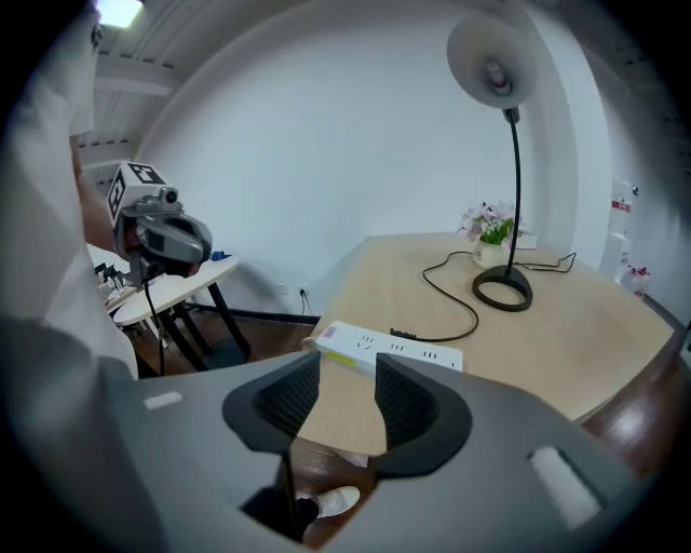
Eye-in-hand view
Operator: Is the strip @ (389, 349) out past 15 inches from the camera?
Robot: No.
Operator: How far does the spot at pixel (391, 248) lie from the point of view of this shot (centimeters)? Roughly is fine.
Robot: Maybe 70 centimeters.
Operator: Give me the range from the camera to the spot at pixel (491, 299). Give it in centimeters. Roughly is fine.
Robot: That's 27 centimeters.
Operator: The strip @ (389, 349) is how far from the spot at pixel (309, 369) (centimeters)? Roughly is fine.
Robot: Around 13 centimeters.
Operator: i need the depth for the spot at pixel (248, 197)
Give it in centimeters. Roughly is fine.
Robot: I'd say 103 centimeters.
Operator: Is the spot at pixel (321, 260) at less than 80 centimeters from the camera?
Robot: No.
